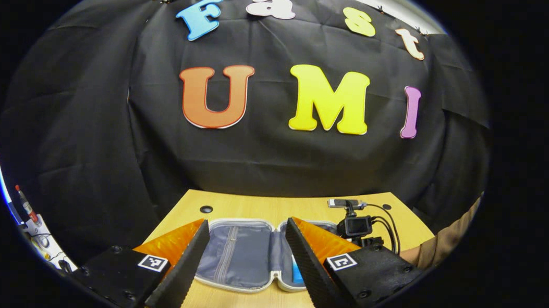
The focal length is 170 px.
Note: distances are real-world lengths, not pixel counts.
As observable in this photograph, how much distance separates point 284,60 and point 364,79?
0.349 metres

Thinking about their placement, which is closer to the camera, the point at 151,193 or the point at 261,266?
the point at 261,266

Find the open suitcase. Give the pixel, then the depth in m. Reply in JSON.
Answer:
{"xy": [239, 253], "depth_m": 0.353}

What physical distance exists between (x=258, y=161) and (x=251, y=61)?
1.492 ft

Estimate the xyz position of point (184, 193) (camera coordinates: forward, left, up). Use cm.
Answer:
(71.2, 44.1, -22.7)

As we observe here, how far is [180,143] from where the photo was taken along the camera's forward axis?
0.617m

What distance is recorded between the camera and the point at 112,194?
43.9 centimetres

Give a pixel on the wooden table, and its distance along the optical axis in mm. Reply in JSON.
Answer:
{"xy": [262, 204], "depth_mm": 647}

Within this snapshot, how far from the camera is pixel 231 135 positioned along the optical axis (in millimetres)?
622

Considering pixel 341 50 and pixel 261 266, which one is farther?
pixel 341 50

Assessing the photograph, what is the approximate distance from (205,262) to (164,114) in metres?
0.645

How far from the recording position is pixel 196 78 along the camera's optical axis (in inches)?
21.50

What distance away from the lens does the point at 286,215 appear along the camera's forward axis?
1.918ft

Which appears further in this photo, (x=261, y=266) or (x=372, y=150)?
(x=372, y=150)

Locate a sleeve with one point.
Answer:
[442,245]

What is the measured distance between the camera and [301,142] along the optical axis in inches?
25.07

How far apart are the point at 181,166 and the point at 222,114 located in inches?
12.71

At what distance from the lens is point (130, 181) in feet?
1.737

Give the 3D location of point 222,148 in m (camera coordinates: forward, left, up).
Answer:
(0.635, 0.207, 0.025)

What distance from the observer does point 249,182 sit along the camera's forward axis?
681 mm
